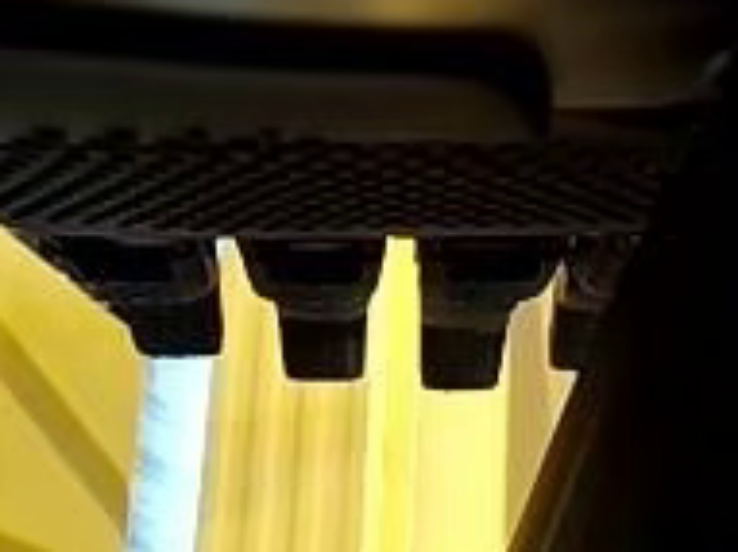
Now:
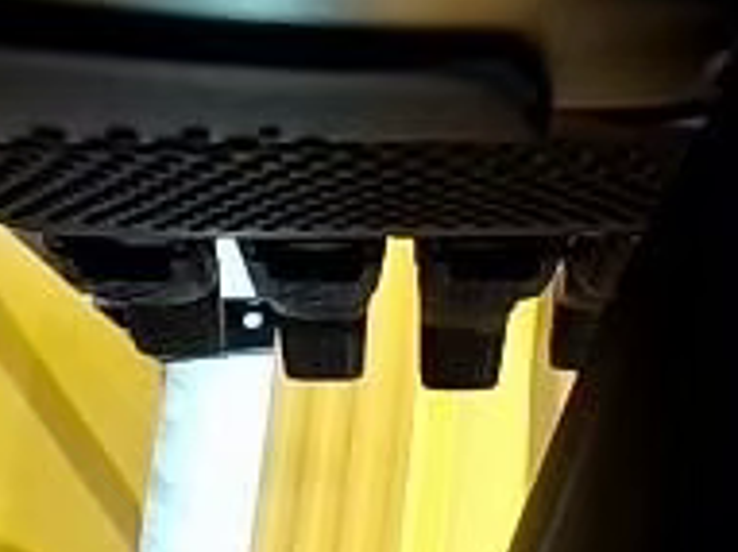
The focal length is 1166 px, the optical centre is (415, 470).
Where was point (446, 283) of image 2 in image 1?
on the gripper
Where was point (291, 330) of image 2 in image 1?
on the gripper
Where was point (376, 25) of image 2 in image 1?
on the gripper
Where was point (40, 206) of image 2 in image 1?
on the gripper
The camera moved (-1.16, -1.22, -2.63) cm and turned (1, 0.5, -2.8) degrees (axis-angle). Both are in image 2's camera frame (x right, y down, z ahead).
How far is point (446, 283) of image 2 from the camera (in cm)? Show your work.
Match in image 1: it moves with the camera, so can't triangulate
Estimated depth ≈ 15.4 cm
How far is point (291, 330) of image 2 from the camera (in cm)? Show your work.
Match in image 1: it moves with the camera, so can't triangulate
Estimated depth ≈ 17.6 cm
